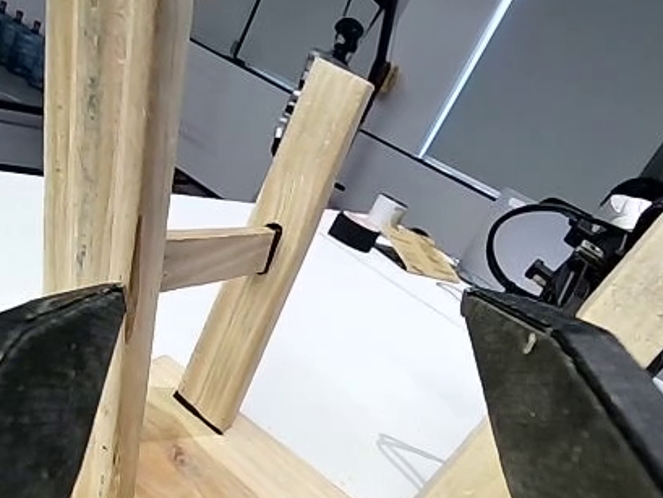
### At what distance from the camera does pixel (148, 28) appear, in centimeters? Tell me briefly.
Relative to the camera, pixel (148, 28) sits at a depth of 13 centimeters.

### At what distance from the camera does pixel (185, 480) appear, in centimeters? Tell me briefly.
Relative to the camera, pixel (185, 480) sits at a depth of 24 centimeters.

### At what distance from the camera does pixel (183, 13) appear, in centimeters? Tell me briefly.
Relative to the camera, pixel (183, 13) sits at a depth of 14 centimeters.

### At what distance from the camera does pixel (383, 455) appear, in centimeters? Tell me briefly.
Relative to the camera, pixel (383, 455) sits at a depth of 39 centimeters.

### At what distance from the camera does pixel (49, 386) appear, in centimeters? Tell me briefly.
Relative to the camera, pixel (49, 386) sits at a depth of 7 centimeters.

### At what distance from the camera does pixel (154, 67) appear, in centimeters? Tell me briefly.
Relative to the camera, pixel (154, 67) sits at a depth of 13 centimeters.

